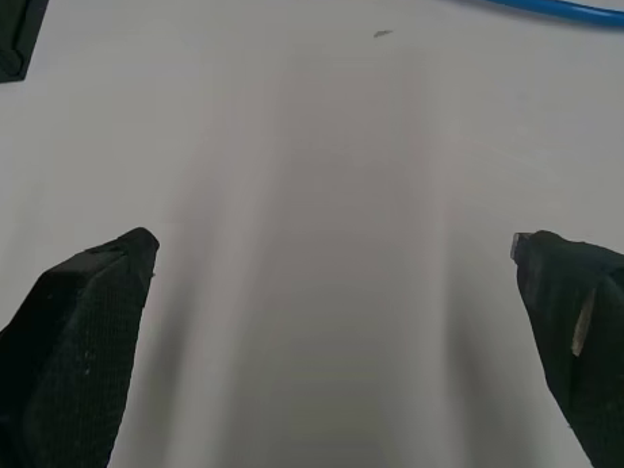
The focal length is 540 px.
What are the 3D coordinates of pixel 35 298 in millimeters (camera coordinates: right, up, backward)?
(-37, -9, -71)

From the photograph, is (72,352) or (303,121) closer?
(72,352)

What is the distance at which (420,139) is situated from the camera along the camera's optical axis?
0.172 meters

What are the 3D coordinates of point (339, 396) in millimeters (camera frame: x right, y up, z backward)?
(7, -43, -142)

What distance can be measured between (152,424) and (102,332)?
0.256ft

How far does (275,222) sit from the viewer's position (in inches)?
6.53

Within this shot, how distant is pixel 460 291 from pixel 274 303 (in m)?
0.052

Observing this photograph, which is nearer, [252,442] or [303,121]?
[252,442]

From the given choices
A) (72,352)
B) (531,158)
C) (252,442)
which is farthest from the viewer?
(531,158)

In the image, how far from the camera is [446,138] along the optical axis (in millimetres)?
171

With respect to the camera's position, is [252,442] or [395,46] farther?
[395,46]

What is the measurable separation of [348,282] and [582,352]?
8.1 cm

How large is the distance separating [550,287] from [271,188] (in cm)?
10.0

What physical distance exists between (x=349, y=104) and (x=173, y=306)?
0.287ft

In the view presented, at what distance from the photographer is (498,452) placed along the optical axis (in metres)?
0.132

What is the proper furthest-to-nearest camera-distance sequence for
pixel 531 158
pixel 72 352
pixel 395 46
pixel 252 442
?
pixel 395 46 > pixel 531 158 > pixel 252 442 > pixel 72 352

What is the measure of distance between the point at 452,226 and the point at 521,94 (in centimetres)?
5.4

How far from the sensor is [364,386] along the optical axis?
14.3 centimetres

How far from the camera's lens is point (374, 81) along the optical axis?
0.183 metres

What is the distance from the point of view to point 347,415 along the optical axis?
0.140 meters

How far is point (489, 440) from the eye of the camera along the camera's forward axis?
0.134 meters

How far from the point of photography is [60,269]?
77mm

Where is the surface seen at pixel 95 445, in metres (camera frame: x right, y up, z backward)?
(-0.030, -0.030, -0.075)
